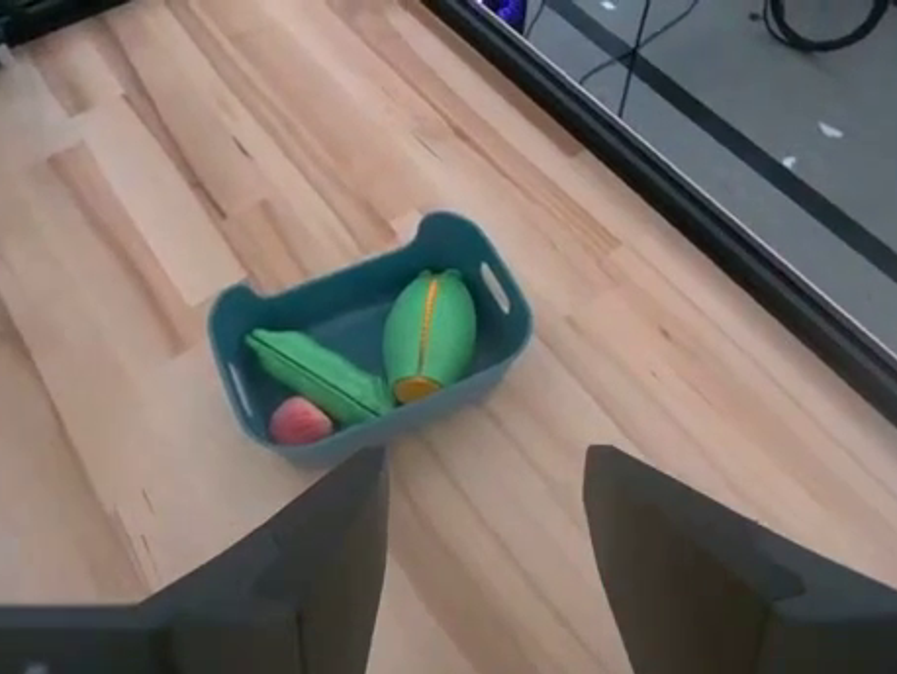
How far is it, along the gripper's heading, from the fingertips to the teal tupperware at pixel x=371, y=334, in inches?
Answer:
11 in.
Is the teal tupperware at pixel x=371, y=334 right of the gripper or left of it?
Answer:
Left.
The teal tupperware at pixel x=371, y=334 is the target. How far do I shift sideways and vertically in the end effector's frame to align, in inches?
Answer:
Left 2 in and down 3 in.
